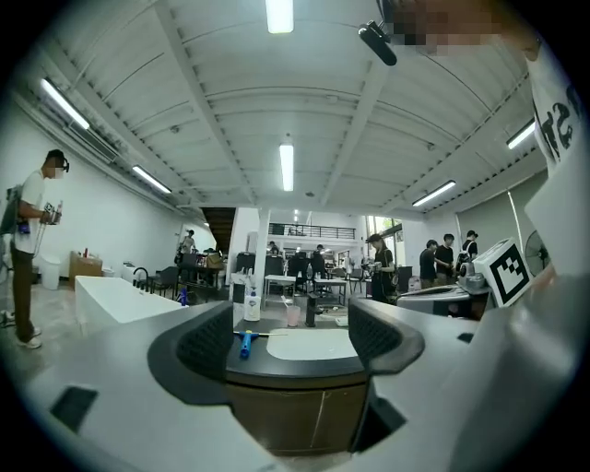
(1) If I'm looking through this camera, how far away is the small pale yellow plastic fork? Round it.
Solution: There isn't a small pale yellow plastic fork in this view.
(2) Locate the squeegee and estimate the distance from the camera (m).
Solution: (244,343), 0.5 meters
(3) For this image, determine the depth of pixel (322,112). Round it.
Solution: 1.5 meters
(4) What's the camera depth reading for pixel (206,201)? Round it.
Solution: 4.1 meters
